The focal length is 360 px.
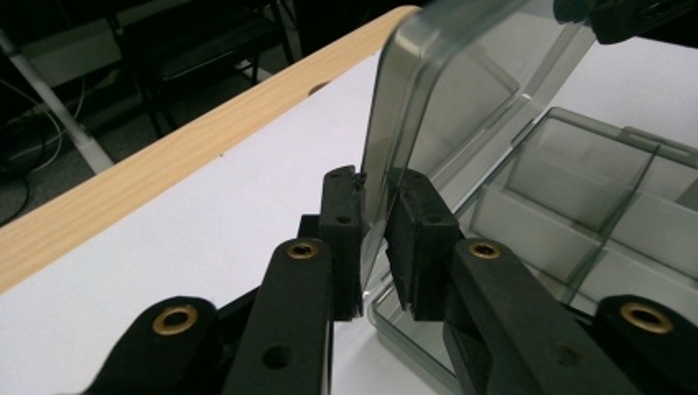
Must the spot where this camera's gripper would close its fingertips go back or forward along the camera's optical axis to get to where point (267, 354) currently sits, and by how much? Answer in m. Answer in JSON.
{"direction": "back", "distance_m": 0.062}

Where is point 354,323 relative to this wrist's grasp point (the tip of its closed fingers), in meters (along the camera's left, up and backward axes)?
(0.007, -0.064, -0.086)

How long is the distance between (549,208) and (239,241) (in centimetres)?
21.0

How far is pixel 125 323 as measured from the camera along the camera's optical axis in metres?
0.21

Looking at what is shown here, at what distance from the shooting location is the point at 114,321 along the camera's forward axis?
0.21 meters

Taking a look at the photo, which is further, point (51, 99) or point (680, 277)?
point (51, 99)

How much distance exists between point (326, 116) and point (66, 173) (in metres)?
1.42

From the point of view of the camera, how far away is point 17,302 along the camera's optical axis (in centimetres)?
22.4

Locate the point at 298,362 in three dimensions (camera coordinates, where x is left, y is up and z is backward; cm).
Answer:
(0.7, -2.3, -4.9)

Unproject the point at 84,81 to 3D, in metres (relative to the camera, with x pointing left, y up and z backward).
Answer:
(1.047, 0.460, -1.409)

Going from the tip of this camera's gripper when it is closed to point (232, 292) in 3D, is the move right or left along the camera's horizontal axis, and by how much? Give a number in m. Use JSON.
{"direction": "left", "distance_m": 0.080}

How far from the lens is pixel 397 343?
15.5 cm

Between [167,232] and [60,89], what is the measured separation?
1584mm

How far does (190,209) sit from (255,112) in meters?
0.15

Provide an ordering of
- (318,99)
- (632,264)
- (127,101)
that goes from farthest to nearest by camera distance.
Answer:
(127,101) → (318,99) → (632,264)

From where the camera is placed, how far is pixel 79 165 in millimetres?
1342

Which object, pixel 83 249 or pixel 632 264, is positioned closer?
pixel 632 264

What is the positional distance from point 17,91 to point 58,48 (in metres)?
0.33

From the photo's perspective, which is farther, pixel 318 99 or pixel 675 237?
pixel 318 99

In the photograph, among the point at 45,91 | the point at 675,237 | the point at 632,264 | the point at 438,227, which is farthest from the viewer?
the point at 45,91

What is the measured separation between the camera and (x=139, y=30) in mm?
1042

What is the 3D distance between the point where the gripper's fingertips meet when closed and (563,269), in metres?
0.14

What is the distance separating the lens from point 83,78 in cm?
138.8

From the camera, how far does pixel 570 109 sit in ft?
1.01

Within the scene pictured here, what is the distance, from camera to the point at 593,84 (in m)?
0.33

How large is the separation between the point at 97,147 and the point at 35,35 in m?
0.40

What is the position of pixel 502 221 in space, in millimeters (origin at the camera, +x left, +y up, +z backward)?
(-90, -14, -206)
